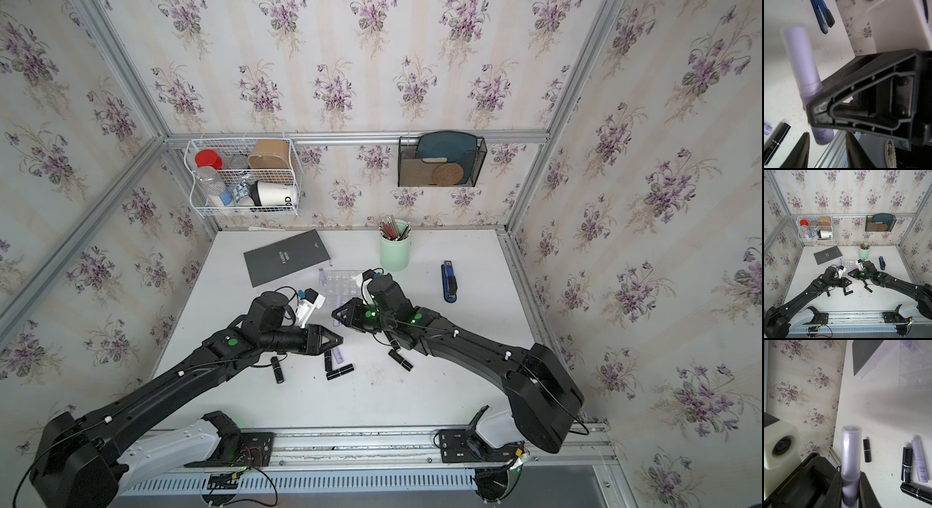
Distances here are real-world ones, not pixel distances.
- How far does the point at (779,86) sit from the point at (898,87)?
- Estimated: 0.250 meters.
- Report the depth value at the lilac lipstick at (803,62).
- 0.051 meters or so.
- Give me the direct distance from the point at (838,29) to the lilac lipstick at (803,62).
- Straight line: 0.548 meters.
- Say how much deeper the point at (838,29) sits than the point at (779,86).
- About 0.312 meters further away.
